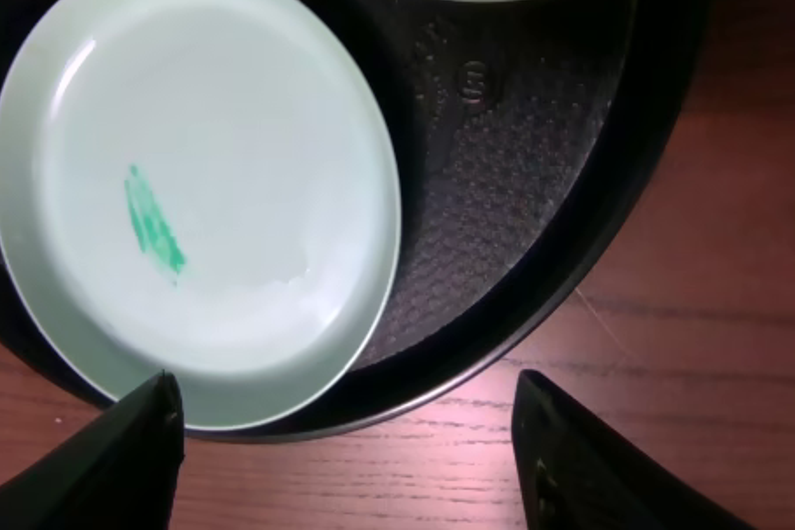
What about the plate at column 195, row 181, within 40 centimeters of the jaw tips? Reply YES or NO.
YES
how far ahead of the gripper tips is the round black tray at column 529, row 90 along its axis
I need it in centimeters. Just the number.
11.9
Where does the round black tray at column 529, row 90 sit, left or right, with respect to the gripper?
right
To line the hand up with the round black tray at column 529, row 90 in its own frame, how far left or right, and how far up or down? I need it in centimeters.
right 6.3, up 3.0
